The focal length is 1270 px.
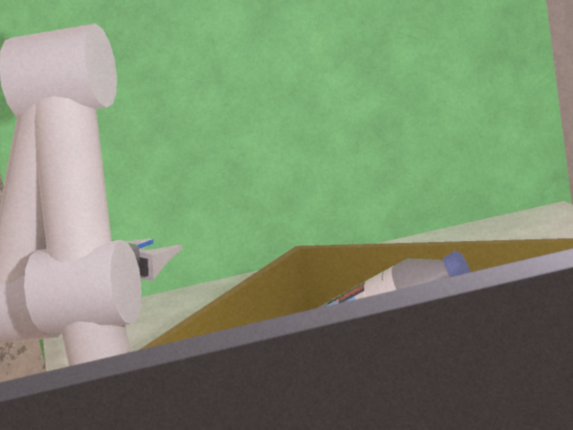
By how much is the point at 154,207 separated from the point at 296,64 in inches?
11.55

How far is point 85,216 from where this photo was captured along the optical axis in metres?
1.329

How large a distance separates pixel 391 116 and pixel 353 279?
47.1cm

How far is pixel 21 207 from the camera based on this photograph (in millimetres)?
1363

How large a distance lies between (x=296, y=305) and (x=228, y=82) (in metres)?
0.459

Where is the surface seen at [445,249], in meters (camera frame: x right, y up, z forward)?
(0.177, -0.038, 1.419)

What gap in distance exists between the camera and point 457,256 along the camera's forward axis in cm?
129.1

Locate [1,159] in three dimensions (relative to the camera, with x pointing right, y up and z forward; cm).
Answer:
(-40.2, 7.9, 178.7)

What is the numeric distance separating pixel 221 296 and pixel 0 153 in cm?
55.9

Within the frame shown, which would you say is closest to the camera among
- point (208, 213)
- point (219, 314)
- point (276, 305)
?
point (219, 314)

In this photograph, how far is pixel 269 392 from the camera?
432 mm

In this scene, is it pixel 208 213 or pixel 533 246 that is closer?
pixel 533 246

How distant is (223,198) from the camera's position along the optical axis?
1.865 m

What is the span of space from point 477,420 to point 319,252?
1049 mm

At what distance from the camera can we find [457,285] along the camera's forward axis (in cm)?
44.9

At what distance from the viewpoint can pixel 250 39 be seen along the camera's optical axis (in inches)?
71.99

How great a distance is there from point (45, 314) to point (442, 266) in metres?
0.416

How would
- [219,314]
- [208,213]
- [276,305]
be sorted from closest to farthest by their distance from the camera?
[219,314]
[276,305]
[208,213]

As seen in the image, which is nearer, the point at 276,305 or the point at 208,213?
the point at 276,305

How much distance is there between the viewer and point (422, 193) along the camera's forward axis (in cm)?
192.9

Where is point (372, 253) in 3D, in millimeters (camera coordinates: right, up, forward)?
(99, -45, 1465)

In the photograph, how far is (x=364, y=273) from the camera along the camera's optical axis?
1.477m
